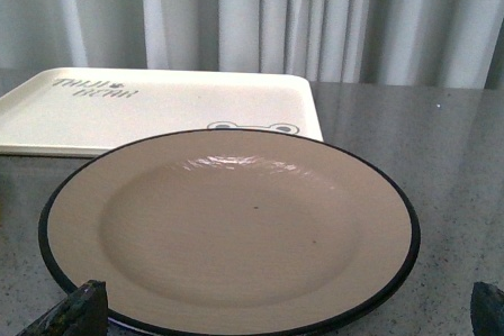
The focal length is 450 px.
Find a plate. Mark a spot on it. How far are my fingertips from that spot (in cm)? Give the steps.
Where the fingertips would meet: at (278, 294), depth ≈ 10.0 cm
Plate: at (228, 236), depth ≈ 30.0 cm
Ahead = object depth - fingertip depth = 30.0 - 10.0 = 20.0 cm
Right of the fingertips ≈ -1.8 cm
Down from the fingertips ≈ 0.6 cm
Straight-line distance = √(ahead² + right² + down²) = √(20.0² + (-1.8)² + 0.6²) = 20.1 cm
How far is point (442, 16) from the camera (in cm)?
64.2
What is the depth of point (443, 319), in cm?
25.8
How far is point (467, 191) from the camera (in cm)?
39.5
